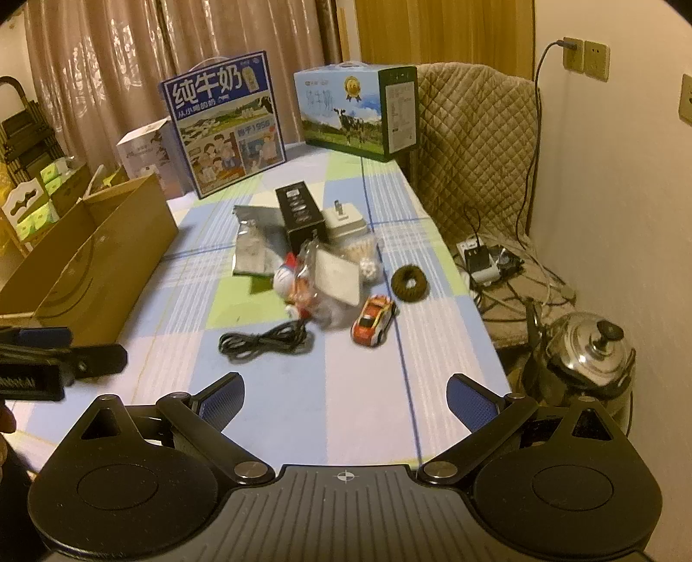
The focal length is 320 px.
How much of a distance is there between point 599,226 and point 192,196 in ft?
3.166

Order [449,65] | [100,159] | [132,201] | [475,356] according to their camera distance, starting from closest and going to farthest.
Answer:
[475,356] → [132,201] → [449,65] → [100,159]

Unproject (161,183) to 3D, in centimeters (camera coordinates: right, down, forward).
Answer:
(-43.0, -27.0, 63.7)

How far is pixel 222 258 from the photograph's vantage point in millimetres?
467

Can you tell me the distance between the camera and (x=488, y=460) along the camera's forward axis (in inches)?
2.41

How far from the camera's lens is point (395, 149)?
633 mm

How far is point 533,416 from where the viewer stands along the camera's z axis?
74 millimetres

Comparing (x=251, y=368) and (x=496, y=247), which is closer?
(x=251, y=368)

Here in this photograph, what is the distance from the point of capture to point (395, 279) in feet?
1.208

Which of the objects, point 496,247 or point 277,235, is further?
point 496,247

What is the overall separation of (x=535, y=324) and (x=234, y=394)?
0.584 metres

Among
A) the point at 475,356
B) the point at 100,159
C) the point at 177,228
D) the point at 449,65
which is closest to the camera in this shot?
the point at 475,356

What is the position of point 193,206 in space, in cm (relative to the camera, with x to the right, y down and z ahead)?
(-32.6, -19.8, 62.0)

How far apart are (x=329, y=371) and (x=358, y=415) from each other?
55mm

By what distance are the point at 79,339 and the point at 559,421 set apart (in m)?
0.444

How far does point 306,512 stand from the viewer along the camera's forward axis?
0.046 meters

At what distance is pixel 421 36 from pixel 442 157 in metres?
0.343

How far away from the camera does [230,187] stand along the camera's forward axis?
2.150ft

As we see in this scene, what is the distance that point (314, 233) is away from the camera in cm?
36.0

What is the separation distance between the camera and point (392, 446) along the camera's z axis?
24.5cm

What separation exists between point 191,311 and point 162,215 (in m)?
0.227

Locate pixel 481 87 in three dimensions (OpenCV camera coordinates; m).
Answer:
(0.354, -0.550, 0.658)

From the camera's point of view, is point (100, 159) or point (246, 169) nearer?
point (246, 169)
